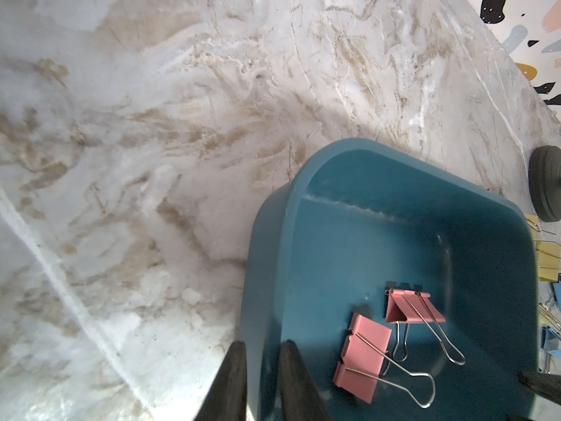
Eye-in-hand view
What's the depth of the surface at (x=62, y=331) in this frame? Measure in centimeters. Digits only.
10.6

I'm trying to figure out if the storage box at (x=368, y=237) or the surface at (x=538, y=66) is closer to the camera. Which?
storage box at (x=368, y=237)

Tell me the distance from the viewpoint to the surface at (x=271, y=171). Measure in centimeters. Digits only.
17.0

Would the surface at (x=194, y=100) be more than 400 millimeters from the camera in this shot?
no

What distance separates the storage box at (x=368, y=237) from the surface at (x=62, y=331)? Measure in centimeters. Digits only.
20.8

